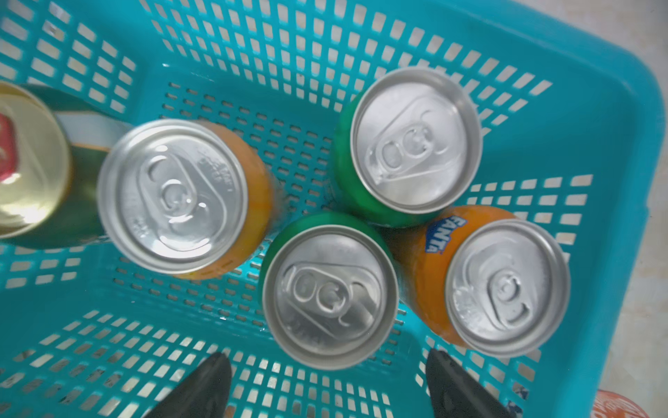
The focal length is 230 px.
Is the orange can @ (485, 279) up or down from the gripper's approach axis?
Up.
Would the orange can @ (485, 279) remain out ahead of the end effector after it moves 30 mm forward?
Nope.
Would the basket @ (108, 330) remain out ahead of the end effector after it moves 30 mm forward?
Yep.
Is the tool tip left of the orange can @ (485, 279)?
Yep.
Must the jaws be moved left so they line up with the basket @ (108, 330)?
Yep.
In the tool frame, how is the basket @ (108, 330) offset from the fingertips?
Left by 168 mm, down by 58 mm and forward by 59 mm.
